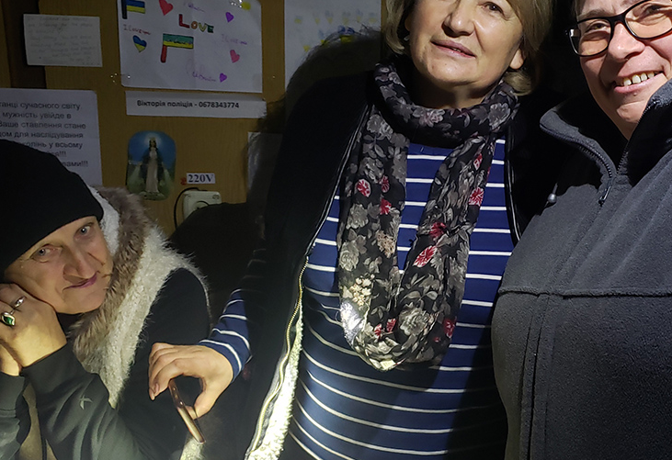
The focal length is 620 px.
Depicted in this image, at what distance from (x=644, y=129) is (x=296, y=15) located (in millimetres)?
745

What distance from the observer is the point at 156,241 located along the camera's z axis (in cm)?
140

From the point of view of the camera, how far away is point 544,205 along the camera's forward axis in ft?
3.94

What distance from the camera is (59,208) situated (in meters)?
1.35

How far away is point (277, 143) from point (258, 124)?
57 mm

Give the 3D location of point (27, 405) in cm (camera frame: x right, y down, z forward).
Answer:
(-68, 39, 140)

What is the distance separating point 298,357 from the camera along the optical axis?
4.62 ft

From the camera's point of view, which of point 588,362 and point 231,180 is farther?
point 231,180

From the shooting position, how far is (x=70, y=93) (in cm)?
131

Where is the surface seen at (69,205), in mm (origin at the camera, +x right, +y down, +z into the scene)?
(-568, -53, 1353)

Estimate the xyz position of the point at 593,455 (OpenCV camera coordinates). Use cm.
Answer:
(39, 34, 90)

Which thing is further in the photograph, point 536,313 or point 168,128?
point 168,128

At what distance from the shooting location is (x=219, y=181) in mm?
1377

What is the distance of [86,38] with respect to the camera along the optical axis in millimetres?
1282

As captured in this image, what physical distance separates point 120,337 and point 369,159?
0.68 m

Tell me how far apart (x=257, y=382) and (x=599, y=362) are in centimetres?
82

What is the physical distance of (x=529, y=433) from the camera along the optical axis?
0.98 m

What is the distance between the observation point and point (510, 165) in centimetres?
123

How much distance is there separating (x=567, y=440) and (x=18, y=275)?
113 centimetres

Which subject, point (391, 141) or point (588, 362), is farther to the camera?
point (391, 141)

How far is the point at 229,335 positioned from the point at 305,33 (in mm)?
688
